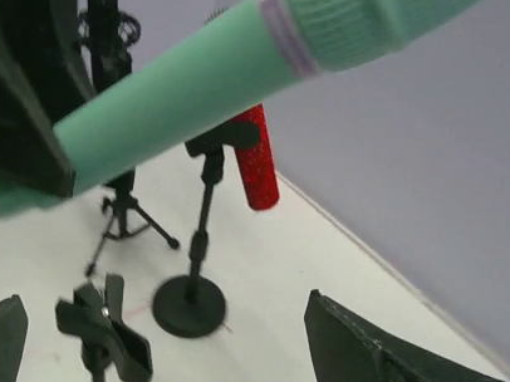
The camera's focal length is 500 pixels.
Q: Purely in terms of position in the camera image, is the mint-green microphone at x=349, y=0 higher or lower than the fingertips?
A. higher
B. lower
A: A.
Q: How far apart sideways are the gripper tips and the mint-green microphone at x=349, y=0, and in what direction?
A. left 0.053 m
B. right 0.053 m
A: B.
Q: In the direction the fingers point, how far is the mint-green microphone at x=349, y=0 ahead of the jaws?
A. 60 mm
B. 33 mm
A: A.
